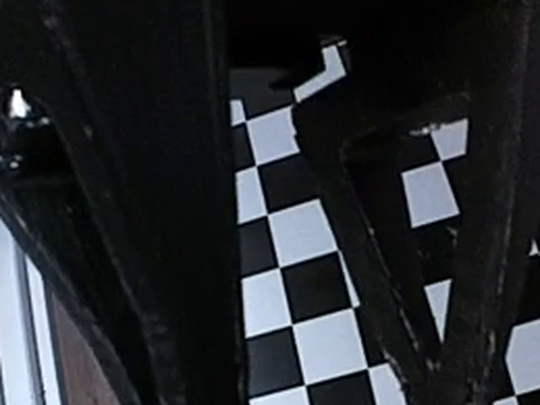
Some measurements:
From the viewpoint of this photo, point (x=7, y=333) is 410 millimetres away.
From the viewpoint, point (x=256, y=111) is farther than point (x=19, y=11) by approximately 333 millimetres.
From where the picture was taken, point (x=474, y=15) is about 110 millimetres away.
